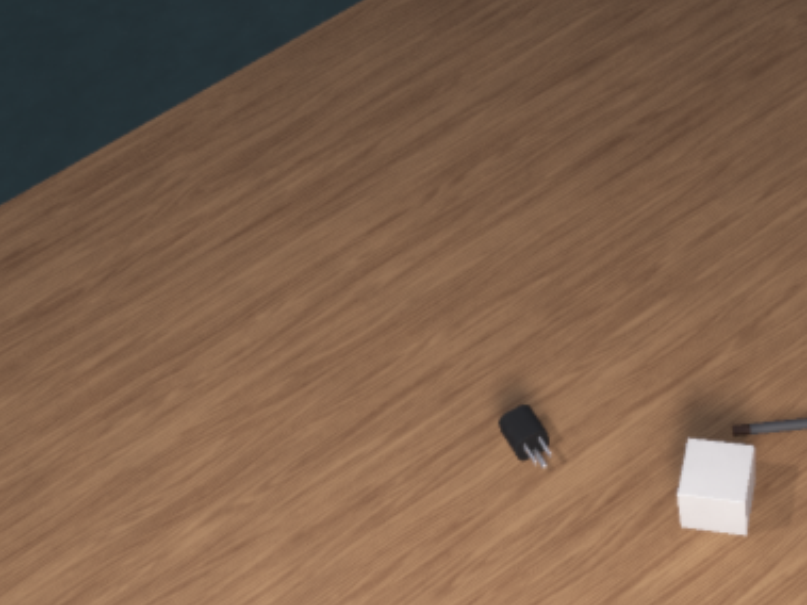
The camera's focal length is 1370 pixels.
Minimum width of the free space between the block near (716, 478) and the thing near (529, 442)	10.5 cm
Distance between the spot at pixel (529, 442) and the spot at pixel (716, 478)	15.4 cm
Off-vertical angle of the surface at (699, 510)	0 deg
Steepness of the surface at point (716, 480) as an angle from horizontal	0 deg
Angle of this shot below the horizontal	49 deg
